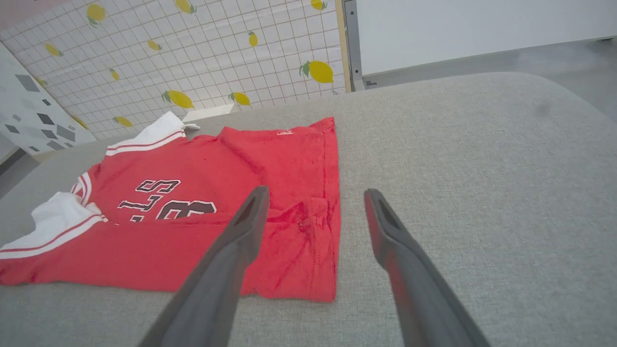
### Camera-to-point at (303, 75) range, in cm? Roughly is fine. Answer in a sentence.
From where the picture was taken, the point at (303, 75) is about 90 cm away.

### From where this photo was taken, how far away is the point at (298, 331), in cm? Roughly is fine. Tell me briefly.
The depth of the point at (298, 331) is 19 cm.

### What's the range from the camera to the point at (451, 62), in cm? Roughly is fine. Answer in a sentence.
Seen from the camera, the point at (451, 62) lies at a depth of 100 cm.

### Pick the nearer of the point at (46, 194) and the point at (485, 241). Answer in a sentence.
Comparing the point at (46, 194) and the point at (485, 241), the smaller distance from the camera belongs to the point at (485, 241).

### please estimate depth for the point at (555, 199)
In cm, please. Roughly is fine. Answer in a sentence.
The z-distance from the camera to the point at (555, 199) is 21 cm.

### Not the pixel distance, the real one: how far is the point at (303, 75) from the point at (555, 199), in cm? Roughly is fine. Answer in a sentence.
In the real scene, the point at (303, 75) and the point at (555, 199) are separated by 82 cm, point to point.

